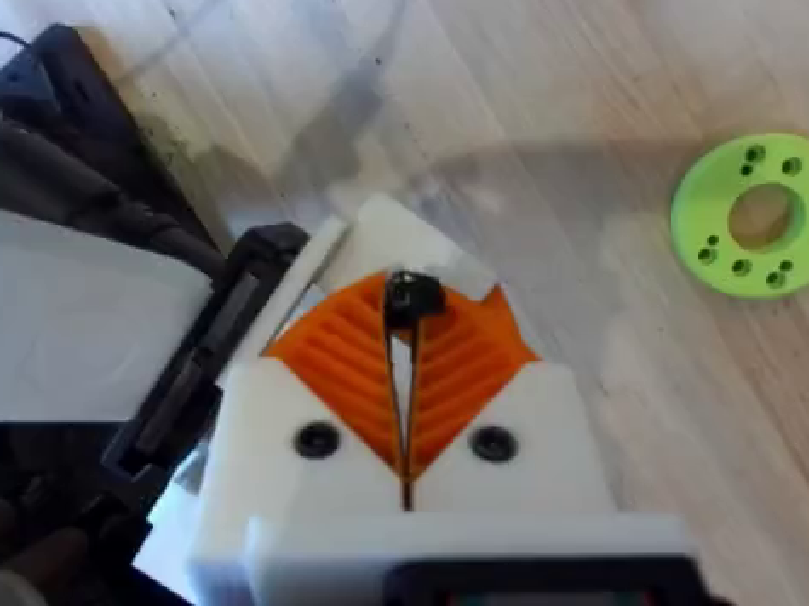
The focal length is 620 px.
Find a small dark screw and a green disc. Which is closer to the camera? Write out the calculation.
Small dark screw: at (319, 436), depth: about 14.1 cm
Green disc: at (784, 160), depth: about 32.3 cm
Depths: 14.1 < 32.3
Closer: small dark screw
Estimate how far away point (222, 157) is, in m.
0.397
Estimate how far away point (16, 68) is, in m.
0.410
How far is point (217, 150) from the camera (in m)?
0.397
